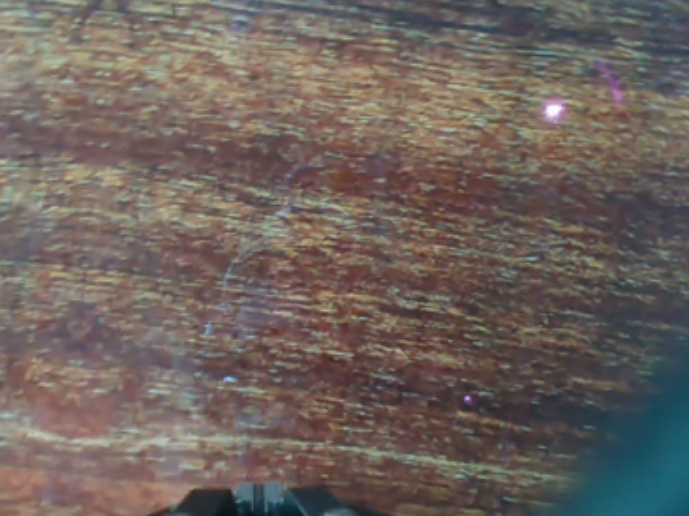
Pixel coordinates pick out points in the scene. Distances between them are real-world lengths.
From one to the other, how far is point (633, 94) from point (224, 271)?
144 mm

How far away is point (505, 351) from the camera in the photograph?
0.938 ft

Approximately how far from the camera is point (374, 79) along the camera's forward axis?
278 mm

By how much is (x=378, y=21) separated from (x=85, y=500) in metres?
0.188

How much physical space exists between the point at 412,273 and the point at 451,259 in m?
0.014

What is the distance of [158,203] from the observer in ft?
0.913

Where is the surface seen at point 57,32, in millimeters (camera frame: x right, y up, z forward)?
(-94, 74, 273)

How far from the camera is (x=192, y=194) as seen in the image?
278 millimetres

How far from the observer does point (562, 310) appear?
28.6 cm

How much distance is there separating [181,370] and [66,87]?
10.2cm

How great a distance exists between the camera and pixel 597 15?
0.917ft

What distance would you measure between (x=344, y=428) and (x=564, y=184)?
0.354ft

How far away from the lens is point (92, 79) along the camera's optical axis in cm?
27.5

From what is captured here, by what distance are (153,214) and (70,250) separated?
0.031m

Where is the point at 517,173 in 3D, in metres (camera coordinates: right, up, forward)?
(0.056, 0.027, 0.282)

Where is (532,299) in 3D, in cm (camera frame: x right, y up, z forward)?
(6.1, -1.4, 28.5)

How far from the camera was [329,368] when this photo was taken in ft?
0.934

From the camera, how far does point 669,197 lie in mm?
284
